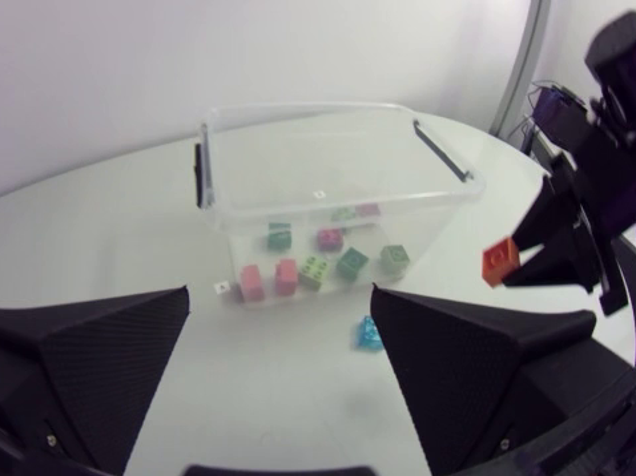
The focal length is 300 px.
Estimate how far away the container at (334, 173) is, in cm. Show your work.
True size ≈ 23.2 cm
Edge pixels: (333, 104), (349, 287)
Size in pixels = √((349 − 333)² + (287 − 104)²) = 184 px
Distance from the camera = focal length × true size ÷ size in pixels = 300 × 23.2 ÷ 184 = 37.8 cm
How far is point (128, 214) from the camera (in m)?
0.45
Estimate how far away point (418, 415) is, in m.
0.07
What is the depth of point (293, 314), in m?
0.35
